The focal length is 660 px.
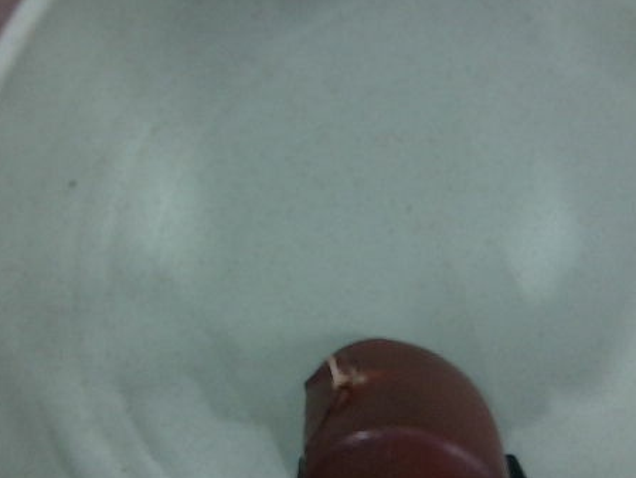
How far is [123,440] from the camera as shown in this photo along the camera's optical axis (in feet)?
0.46

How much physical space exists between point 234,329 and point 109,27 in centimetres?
6.3

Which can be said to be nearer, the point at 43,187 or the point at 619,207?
the point at 43,187

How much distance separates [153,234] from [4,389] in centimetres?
3.8

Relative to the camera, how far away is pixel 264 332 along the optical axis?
0.14m

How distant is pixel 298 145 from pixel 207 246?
2.7 cm

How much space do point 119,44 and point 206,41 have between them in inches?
0.57

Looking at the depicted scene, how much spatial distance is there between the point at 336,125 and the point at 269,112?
1.3 centimetres

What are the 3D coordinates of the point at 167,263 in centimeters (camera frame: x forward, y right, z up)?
(12.9, -2.9, -0.5)

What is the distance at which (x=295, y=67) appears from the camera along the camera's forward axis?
4.69 inches

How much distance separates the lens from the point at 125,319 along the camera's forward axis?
132 millimetres

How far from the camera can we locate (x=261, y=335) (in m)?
0.14

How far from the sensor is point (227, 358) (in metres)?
0.14

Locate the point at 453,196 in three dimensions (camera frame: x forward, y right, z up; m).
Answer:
(0.131, 0.027, 0.009)

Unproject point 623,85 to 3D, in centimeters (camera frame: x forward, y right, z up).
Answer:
(12.6, 6.0, 3.0)

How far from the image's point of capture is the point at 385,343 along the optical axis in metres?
0.14

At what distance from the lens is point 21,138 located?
0.10 m

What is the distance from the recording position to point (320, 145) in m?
0.12

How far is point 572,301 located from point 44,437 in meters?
0.11

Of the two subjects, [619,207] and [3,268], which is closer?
[3,268]

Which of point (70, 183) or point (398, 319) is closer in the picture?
point (70, 183)
